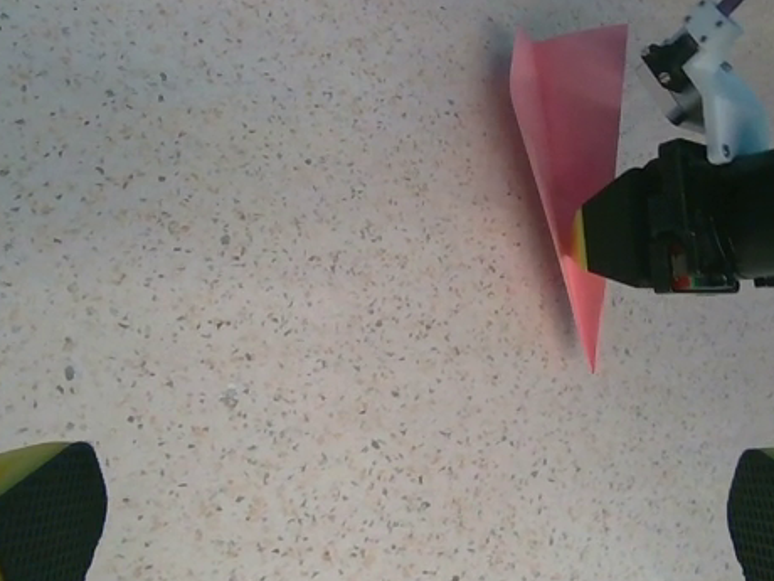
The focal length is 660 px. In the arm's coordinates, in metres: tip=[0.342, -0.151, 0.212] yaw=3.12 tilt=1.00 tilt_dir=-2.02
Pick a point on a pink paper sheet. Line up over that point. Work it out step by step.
Pink paper sheet: pixel (564, 78)
Spot straight below the gripper: (137, 496)
Offset right in the image ≈ 0.213 m
Offset up in the image ≈ 0.252 m
Image right, in the arm's axes = (cos(yaw), sin(yaw)) = (cos(3.12), sin(3.12)) = (-1.000, 0.022)
Image up, in the arm's axes = (-sin(yaw), cos(yaw)) = (-0.022, -1.000)
Move = offset right × image right + offset up × image up = 0.213 × (-1.000, 0.022) + 0.252 × (-0.022, -1.000) = (-0.219, -0.247) m
Target = tip + move = (0.342, -0.151) + (-0.219, -0.247) = (0.123, -0.398) m
Length of the move = √((-0.219)² + (-0.247)²) = 0.330 m
Lined up to begin with (within 0.02 m)? 0.330 ≥ 0.02, so no
